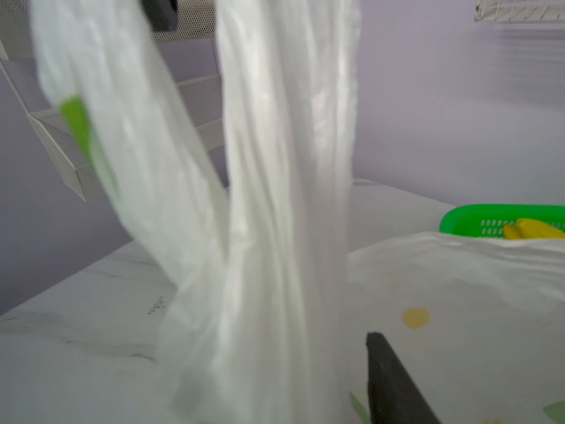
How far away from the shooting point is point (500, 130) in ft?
1.369

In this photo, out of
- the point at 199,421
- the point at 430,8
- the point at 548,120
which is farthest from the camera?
the point at 430,8

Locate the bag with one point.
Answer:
(499,336)

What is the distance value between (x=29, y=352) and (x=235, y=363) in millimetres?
463

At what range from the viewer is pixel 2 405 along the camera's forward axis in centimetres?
35.4

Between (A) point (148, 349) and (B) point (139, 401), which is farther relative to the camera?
(A) point (148, 349)

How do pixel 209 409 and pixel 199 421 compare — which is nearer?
pixel 209 409

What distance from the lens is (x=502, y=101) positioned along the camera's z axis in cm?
39.7

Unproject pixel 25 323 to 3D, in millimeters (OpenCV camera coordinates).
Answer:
(-354, 144, 440)

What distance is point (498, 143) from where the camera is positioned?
42.7 centimetres

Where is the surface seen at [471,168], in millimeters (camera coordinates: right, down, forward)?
(360, -76, 475)

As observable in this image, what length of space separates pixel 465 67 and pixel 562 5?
0.131 meters

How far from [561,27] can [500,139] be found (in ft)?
0.528

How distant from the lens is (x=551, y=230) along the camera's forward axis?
26.5cm

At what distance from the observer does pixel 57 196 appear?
19.52 inches

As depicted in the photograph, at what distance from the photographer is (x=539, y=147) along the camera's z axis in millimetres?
391

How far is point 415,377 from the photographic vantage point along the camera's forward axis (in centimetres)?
25.9

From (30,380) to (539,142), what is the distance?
763mm
